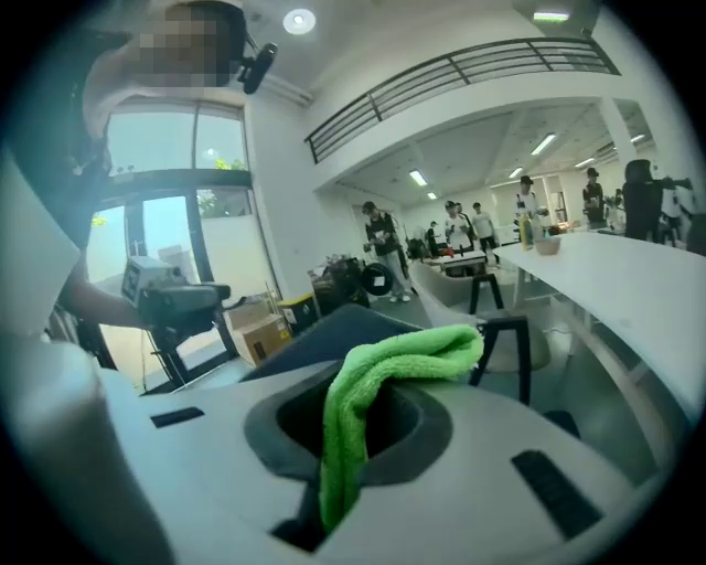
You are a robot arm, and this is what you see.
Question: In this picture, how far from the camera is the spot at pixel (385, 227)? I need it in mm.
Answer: 2219 mm.

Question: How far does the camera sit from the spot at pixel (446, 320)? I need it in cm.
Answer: 49.7 cm.

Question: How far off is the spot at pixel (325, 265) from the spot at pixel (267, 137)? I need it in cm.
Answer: 253.2 cm.

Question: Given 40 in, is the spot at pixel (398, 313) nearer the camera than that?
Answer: Nope.

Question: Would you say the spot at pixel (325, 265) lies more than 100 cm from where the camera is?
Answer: Yep.

